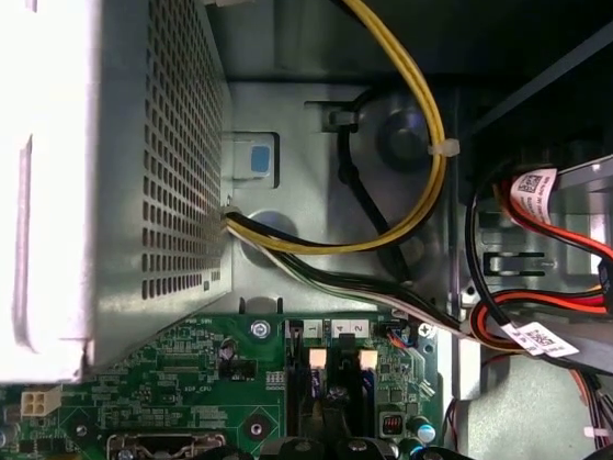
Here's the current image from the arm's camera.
Looking at this photo, would you say the power-supply box located at (x=109, y=176) is nearer to the camera than the point at (x=150, y=441)?
a) Yes b) No
a)

Of the point at (x=343, y=161) and the point at (x=534, y=26), which sits deeper in the scene?
a) the point at (x=343, y=161) b) the point at (x=534, y=26)
a)

Tell me how far it is between the power-supply box located at (x=109, y=176) and the point at (x=277, y=243).
a) 0.116 m b) 0.165 m
a)

From the camera's point of view, which is nearer: the point at (x=168, y=248) or the point at (x=538, y=302)?
a) the point at (x=168, y=248) b) the point at (x=538, y=302)
a)

Is the point at (x=277, y=243) nearer the camera than the point at (x=609, y=222) is?
a) Yes b) No
a)

Measure how far the point at (x=534, y=26) and the point at (x=609, y=222) are from each other.
a) 0.172 m b) 0.274 m c) 0.108 m d) 0.435 m
c)

I'd like to know the distance between the point at (x=538, y=302) and the point at (x=343, y=161).
a) 0.069 m b) 0.101 m
b)

